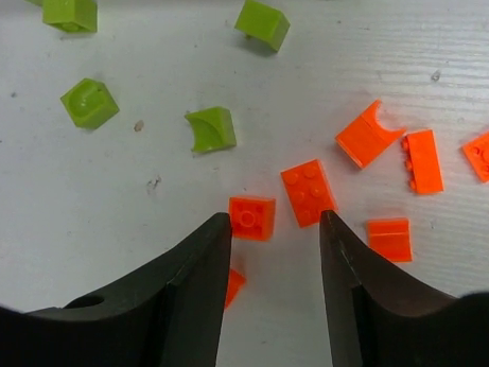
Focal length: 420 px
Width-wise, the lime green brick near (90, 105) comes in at 0.8 inches.
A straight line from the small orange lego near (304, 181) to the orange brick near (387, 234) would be 1.5 inches long.
